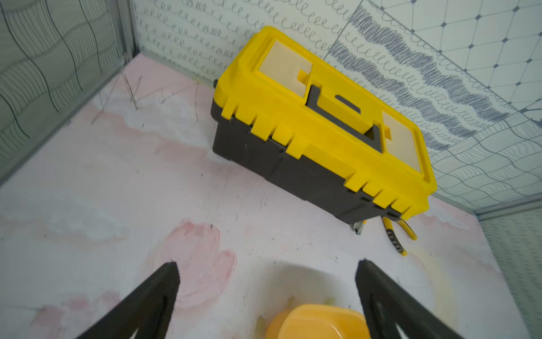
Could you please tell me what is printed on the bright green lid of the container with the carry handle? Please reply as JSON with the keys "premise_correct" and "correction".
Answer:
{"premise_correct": false, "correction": "The lid is yellow, not bright green, and no printing can be made out on it."}
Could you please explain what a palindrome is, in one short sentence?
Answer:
A palindrome is a word or phrase that reads the same backwards as forwards.
Roughly how far is the surface at column 284, row 210 from the yellow-and-black toolbox seen at column 322, row 131 in the actual scene in millimeters?
Answer:
Approx. 177 millimetres
Length of the straight line joining the surface at column 157, row 118 and the surface at column 305, row 125 in millimeters?
Answer:
Approx. 280 millimetres
What's the z-distance of the yellow-and-black toolbox seen at column 322, row 131 from the camera in millimeters?
Answer:
Approx. 243 millimetres
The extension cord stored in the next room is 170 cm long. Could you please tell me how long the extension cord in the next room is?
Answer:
The extension cord in the next room is 170 cm long.
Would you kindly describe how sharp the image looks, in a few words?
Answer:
Slightly soft and blurry
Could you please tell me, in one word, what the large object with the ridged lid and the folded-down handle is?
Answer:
Toolbox
